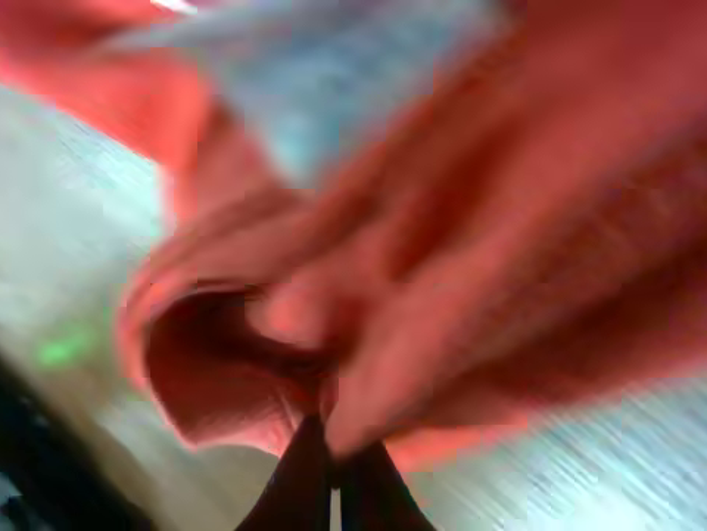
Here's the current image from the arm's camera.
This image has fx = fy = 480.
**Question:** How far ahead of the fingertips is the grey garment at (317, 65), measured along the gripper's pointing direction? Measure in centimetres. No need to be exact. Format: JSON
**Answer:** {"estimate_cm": 5}

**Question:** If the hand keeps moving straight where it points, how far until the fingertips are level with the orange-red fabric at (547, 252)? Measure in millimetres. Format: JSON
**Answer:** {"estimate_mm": 17}

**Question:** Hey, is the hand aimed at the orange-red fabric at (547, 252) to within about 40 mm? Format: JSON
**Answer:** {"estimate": false}

